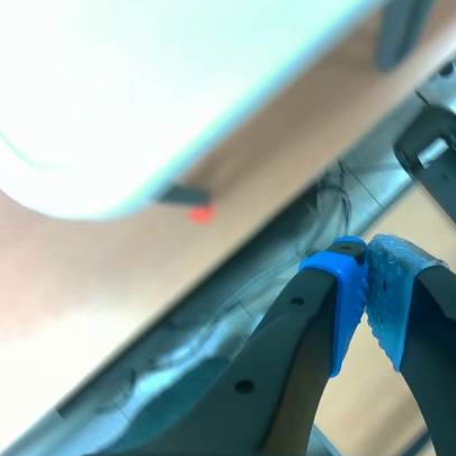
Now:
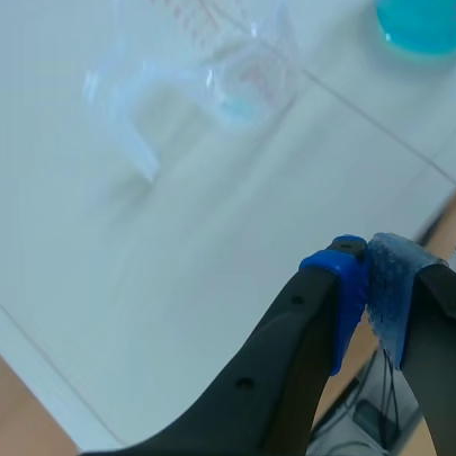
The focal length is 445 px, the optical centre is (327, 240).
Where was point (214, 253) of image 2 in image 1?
out of view
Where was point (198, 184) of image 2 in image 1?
out of view
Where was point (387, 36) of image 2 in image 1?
out of view
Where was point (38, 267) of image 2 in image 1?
out of view
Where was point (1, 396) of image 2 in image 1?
out of view
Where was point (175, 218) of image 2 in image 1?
out of view
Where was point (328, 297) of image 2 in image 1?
on the gripper
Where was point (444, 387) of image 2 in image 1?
on the gripper
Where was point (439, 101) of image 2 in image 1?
out of view
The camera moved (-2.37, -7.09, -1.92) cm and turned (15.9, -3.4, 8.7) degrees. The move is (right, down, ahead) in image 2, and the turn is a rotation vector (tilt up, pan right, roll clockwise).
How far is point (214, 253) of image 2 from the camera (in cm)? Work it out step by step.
In image 1: out of view, so can't triangulate
Depth ~ 27.6 cm
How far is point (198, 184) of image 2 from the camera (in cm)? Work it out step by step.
In image 1: out of view, so can't triangulate
Depth ~ 28.8 cm
